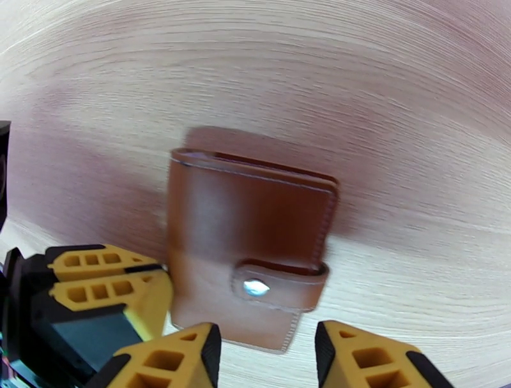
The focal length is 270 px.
Going by the hand-eye camera, the hand must shift toward the card holder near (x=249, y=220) up.
